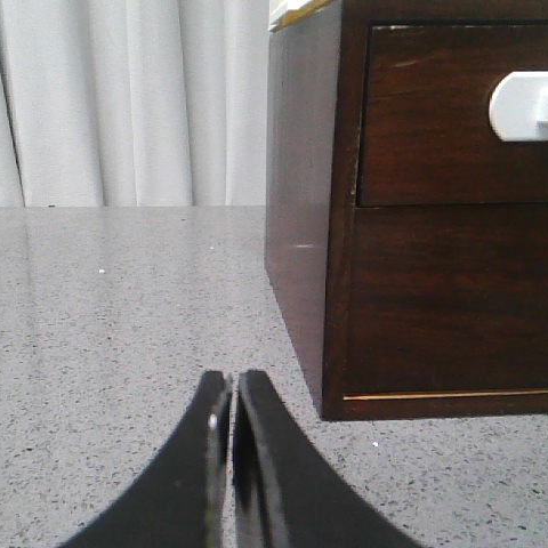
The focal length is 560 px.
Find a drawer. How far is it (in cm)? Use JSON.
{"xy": [432, 148], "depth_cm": 25.8}
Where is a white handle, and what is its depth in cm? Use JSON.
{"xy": [546, 105], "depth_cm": 24.5}
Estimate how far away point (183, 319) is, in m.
0.423
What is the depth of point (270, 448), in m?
0.083
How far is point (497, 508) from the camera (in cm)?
24.1
